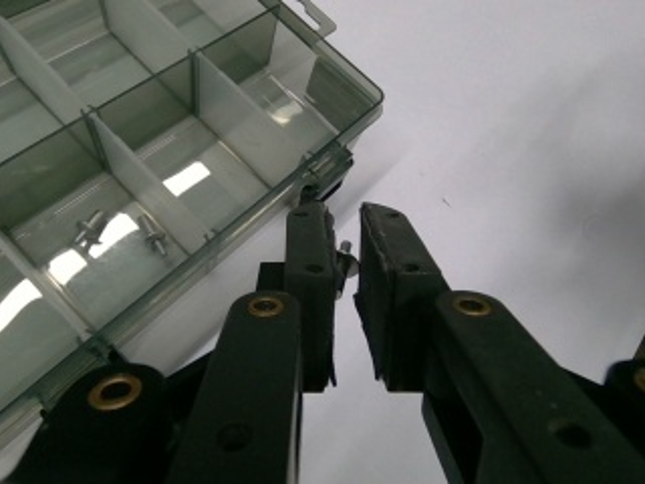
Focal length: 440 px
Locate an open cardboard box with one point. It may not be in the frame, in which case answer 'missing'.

missing

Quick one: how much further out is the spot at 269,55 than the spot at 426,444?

around 0.037 metres

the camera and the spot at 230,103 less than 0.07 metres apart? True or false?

false

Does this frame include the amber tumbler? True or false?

false

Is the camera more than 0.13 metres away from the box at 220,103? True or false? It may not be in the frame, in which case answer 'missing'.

true

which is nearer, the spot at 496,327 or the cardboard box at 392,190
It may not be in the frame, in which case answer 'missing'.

missing

